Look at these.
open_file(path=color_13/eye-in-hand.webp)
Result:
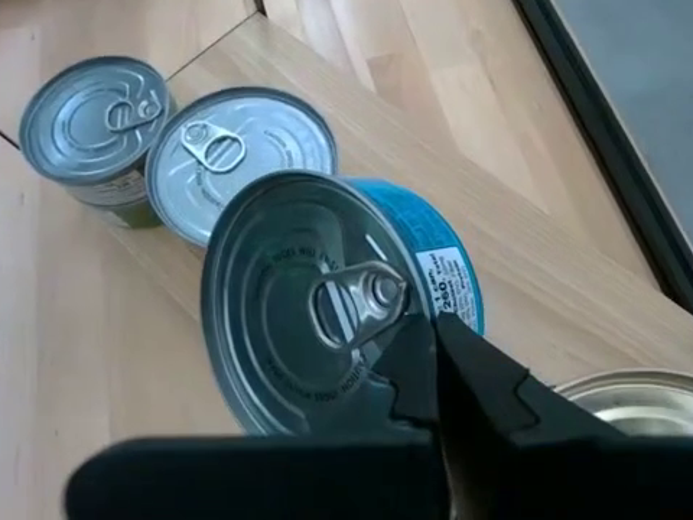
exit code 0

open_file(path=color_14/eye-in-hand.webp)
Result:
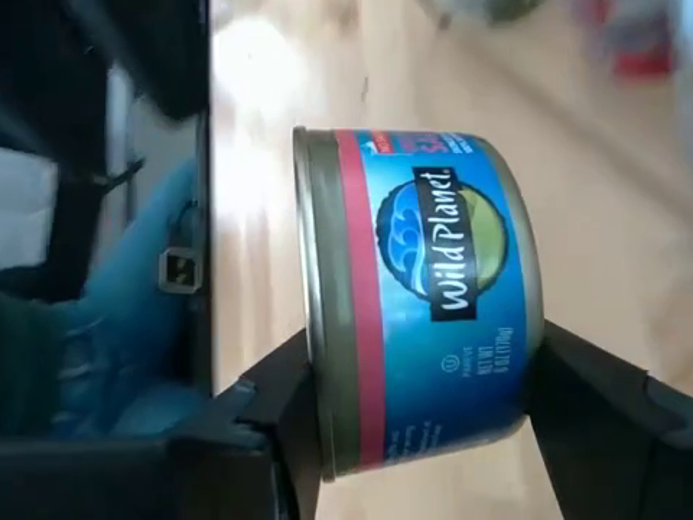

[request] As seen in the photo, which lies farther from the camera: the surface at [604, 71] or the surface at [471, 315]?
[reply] The surface at [604, 71]
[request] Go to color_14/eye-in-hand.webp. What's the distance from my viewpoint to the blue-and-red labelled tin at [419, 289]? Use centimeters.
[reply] 8.2 cm
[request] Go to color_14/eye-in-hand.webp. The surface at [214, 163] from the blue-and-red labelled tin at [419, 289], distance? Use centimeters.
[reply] 55.2 cm
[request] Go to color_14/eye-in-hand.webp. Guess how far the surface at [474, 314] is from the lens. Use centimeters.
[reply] 8.3 cm
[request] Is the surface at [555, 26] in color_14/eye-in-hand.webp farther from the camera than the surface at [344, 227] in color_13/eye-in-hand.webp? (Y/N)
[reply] Y
